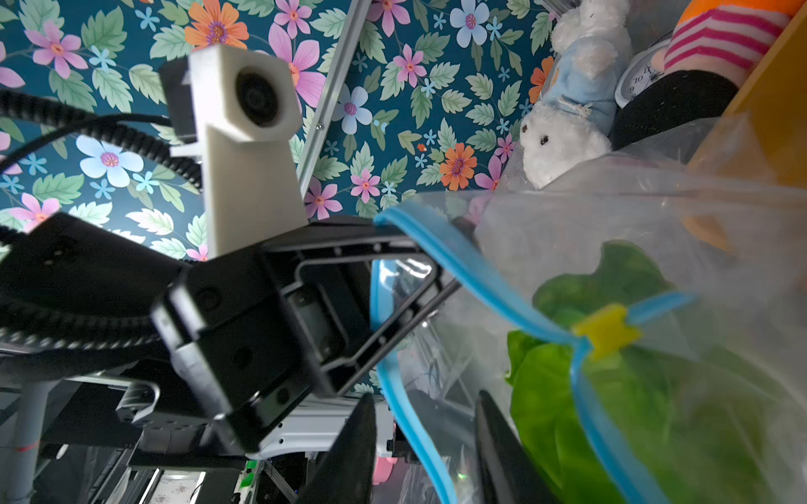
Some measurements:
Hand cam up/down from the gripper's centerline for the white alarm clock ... up
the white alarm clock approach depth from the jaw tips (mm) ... 333
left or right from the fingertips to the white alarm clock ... right
